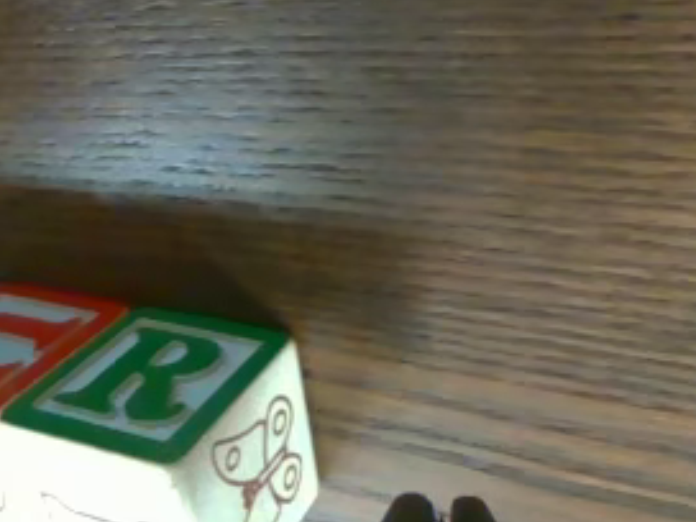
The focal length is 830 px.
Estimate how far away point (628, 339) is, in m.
0.102
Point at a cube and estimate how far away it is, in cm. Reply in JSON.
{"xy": [154, 449], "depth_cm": 10.1}
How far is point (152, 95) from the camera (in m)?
0.113
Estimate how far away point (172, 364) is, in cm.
11.6
